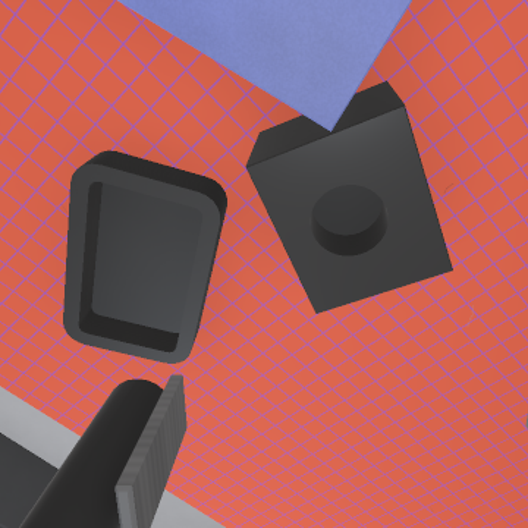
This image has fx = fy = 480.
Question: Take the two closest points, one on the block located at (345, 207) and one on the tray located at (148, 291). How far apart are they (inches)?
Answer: 1.0

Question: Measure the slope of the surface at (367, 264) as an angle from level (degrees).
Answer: 0

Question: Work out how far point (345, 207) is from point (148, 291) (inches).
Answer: 4.4

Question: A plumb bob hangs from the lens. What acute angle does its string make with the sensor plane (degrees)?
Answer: 60

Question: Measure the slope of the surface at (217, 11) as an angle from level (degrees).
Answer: 0

